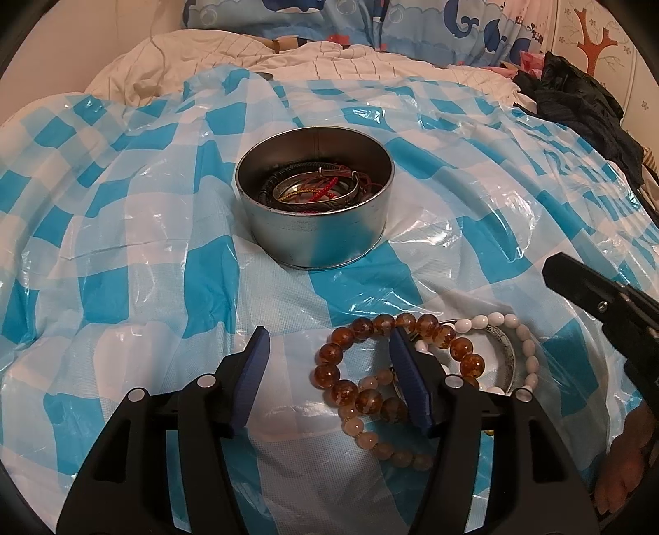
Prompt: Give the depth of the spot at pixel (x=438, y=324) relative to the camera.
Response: The camera is 0.12 m from the spot at pixel (x=438, y=324).

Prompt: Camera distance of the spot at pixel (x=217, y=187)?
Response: About 0.15 m.

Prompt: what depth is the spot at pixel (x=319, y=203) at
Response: About 0.15 m.

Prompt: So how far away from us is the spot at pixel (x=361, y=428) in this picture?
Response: About 0.09 m.

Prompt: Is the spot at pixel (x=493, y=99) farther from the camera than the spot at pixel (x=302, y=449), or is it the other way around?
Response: The spot at pixel (x=493, y=99) lies farther out.

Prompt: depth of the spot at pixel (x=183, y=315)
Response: The depth is 0.13 m.

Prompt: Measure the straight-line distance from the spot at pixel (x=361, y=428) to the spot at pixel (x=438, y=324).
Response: approx 0.06 m

